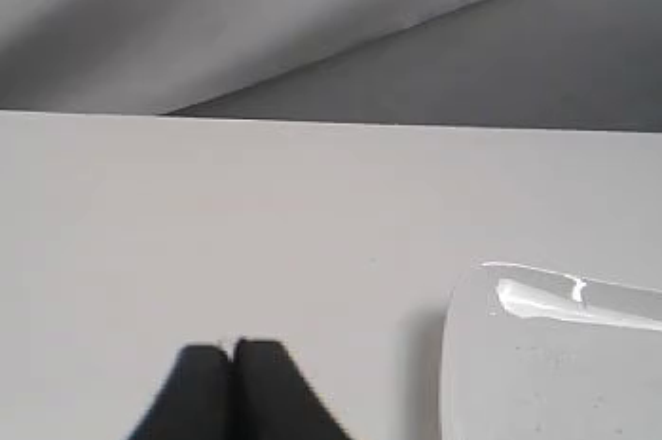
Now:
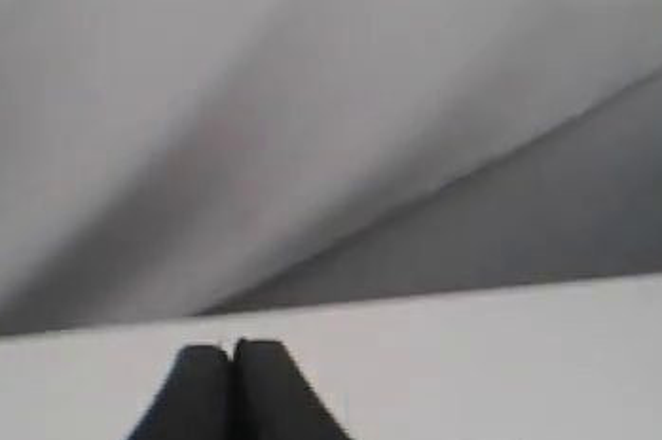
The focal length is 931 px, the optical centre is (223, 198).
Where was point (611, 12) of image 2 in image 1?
out of view
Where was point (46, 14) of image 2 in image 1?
out of view
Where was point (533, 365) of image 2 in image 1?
[484, 201]
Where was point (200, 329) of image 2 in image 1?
[161, 125]
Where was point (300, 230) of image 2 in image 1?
[271, 46]
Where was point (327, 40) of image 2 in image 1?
out of view
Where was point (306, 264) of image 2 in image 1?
[271, 82]
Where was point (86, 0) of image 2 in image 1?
out of view
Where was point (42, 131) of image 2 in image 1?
out of view
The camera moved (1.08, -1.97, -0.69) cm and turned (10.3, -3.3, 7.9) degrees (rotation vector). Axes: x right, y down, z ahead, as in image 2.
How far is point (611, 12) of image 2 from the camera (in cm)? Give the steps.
Same point in image 1: out of view, so can't triangulate
Estimated depth ≈ 71.8 cm
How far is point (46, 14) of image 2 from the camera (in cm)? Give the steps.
Same point in image 1: out of view, so can't triangulate
Estimated depth ≈ 68.2 cm
